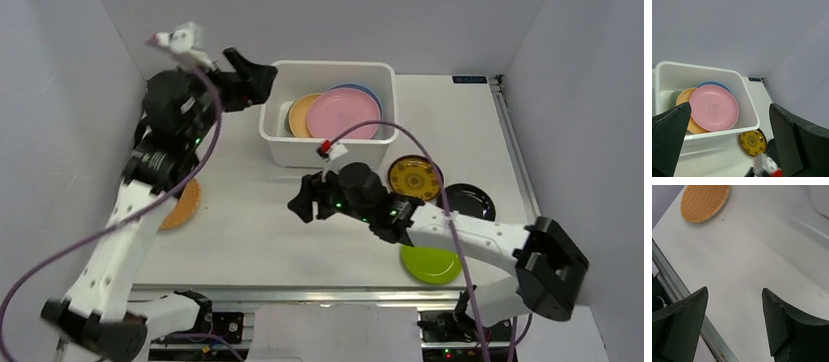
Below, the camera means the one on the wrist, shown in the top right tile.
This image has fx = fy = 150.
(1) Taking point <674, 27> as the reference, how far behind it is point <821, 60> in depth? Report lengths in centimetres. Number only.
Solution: 26
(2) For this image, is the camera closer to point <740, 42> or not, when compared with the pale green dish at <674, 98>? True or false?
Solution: False.
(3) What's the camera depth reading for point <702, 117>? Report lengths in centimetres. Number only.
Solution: 52
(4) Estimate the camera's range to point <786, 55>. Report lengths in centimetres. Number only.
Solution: 93
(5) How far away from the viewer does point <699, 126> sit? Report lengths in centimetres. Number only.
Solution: 49
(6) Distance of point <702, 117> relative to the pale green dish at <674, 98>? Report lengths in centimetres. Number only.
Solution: 13
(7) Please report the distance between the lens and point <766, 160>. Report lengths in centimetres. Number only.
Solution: 28
